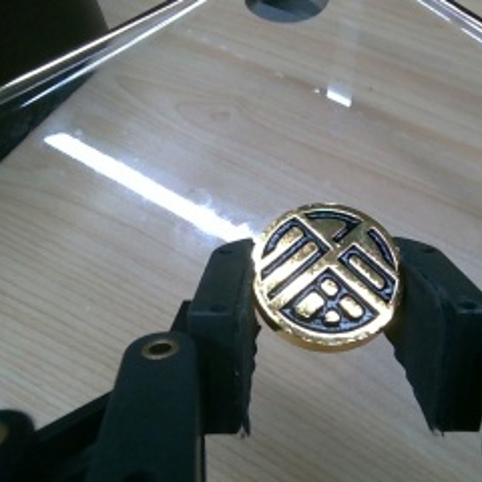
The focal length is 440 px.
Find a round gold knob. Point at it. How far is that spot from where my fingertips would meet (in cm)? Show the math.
Where the fingertips would meet: pixel (318, 274), depth: about 11.2 cm
Round gold knob: pixel (324, 252), depth: about 9.4 cm
Forward = object depth - fingertip depth = 9.4 - 11.2 = -1.8 cm
Right of the fingertips: about 0.0 cm
Down from the fingertips: about -0.6 cm
Straight-line distance = sqrt(forward^2 + right^2 + down^2) = sqrt((-1.8)^2 + 0.0^2 + (-0.6)^2) = 1.9 cm
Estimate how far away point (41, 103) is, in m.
0.210
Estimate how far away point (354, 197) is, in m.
0.194
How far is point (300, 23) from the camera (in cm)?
24.6
